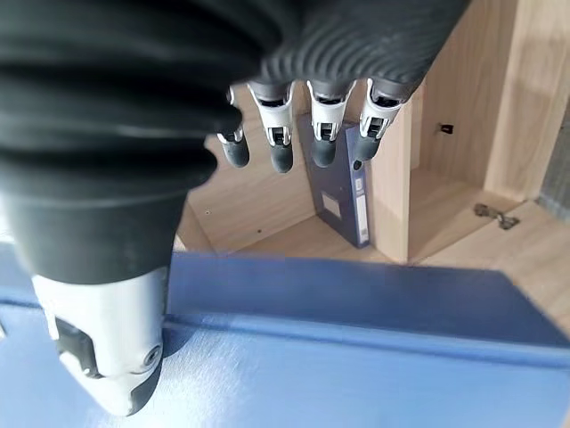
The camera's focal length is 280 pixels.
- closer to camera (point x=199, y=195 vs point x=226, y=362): Point x=226, y=362
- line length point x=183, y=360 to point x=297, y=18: 11 cm
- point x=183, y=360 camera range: 11 cm
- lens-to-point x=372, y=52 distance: 6 cm
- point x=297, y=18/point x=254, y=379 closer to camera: Point x=297, y=18
